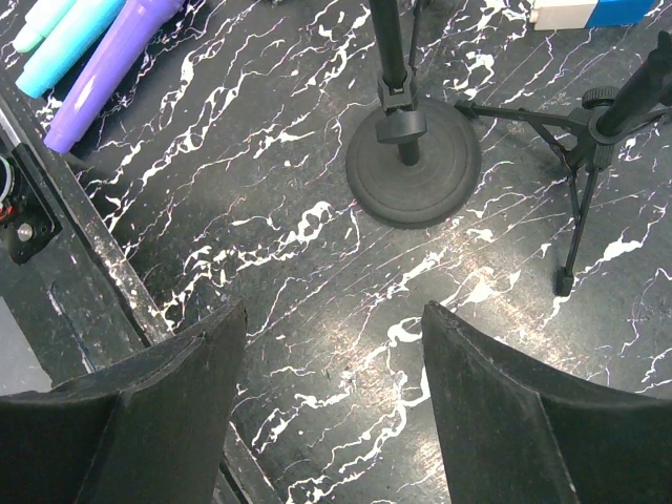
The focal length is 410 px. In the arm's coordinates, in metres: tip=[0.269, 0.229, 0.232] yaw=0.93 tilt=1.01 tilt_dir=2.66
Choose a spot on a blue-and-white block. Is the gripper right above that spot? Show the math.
Blue-and-white block: at (551, 15)
Going straight down, the gripper lands at: (397, 309)
Error right in the picture ≈ 0.131 m
Error up in the picture ≈ 0.234 m
Picture right, in the arm's axes = (cos(yaw), sin(yaw)) = (cos(0.93), sin(0.93)) = (0.598, 0.802)
Picture up, in the arm's axes = (-sin(yaw), cos(yaw)) = (-0.802, 0.598)
Move = error right * picture right + error up * picture up = 0.131 * (0.598, 0.802) + 0.234 * (-0.802, 0.598) = (-0.109, 0.245) m
Goal = tip + move = (0.269, 0.229) + (-0.109, 0.245) = (0.160, 0.474) m
Length of the move = sqrt((-0.109)^2 + 0.245^2) = 0.268 m
Lined up (within 0.02 m)? 0.268 >= 0.02, so no
